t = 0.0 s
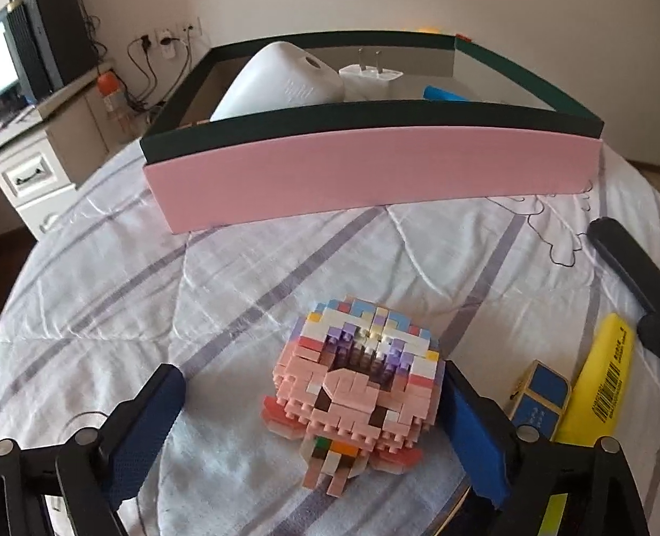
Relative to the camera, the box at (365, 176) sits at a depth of 15.9 cm.
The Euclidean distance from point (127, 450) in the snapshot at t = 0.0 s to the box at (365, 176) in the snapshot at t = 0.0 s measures 15.0 cm.
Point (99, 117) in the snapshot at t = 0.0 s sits 80.4 cm from the camera.
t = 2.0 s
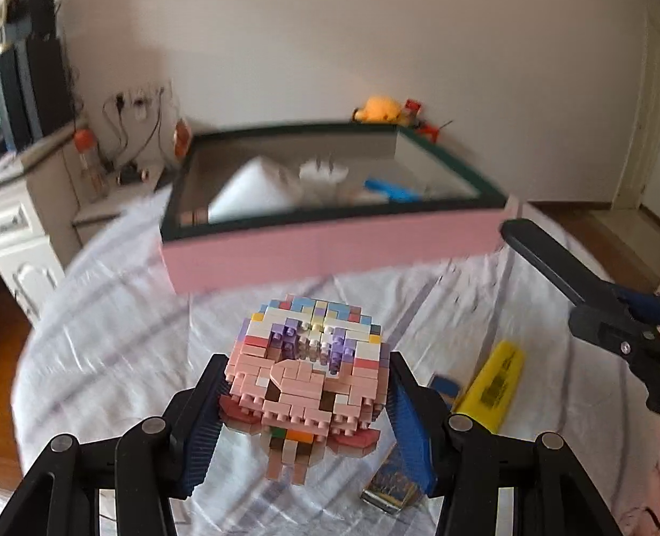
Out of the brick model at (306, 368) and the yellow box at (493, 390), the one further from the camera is the yellow box.
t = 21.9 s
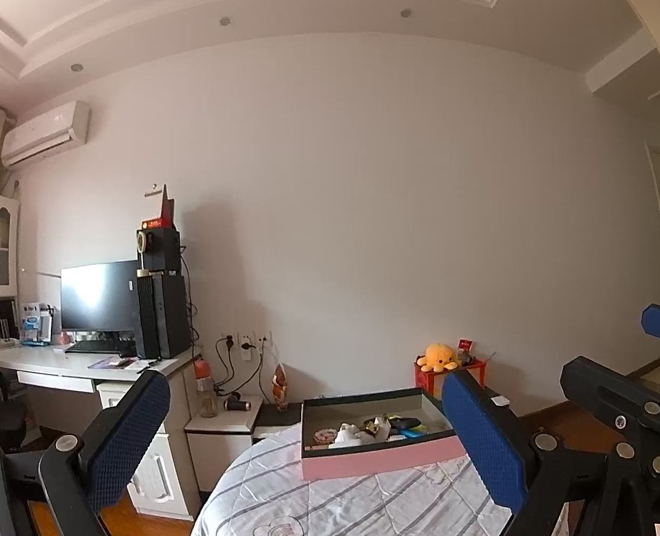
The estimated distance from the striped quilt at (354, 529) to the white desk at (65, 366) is 142.3 cm.
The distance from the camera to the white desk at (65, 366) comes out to 106.9 cm.
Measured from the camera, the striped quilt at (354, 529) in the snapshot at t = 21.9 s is 31.9 cm away.
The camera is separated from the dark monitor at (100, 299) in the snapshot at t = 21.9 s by 139.2 cm.
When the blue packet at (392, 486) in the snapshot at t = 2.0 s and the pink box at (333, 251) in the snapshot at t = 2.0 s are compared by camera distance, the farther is the pink box.
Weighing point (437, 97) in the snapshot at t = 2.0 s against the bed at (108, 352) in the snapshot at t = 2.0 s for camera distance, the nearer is the bed at (108, 352) in the snapshot at t = 2.0 s.
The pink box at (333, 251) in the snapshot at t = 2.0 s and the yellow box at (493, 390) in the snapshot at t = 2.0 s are 14.3 cm apart.
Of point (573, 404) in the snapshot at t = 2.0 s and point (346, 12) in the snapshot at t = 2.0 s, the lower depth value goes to point (573, 404) in the snapshot at t = 2.0 s.
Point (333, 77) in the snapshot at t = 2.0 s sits 118.3 cm from the camera.
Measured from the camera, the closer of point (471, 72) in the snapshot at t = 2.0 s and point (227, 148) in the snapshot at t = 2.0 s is point (227, 148) in the snapshot at t = 2.0 s.
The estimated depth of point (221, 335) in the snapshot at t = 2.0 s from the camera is 19.7 cm.
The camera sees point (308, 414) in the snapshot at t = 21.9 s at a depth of 67.1 cm.
